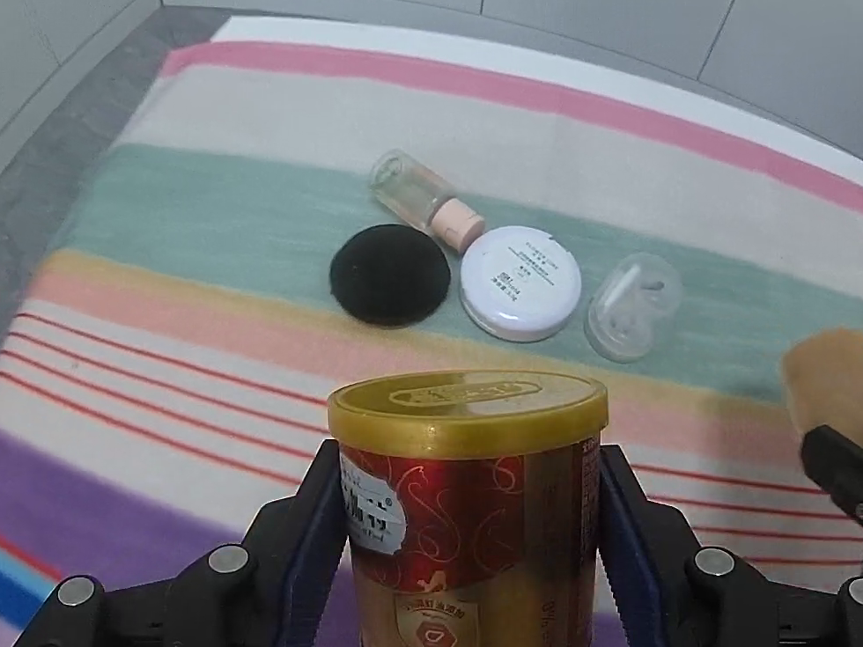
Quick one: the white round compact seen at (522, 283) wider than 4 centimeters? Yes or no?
Yes

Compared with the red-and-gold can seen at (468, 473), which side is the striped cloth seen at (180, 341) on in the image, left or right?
Left

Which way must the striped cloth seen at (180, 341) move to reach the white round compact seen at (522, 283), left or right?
Right

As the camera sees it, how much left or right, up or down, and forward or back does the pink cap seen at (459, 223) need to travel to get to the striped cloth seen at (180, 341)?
Left by 13.2 centimeters, down by 5.6 centimeters, back by 2.0 centimeters

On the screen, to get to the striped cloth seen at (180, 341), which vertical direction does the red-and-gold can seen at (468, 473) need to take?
Up

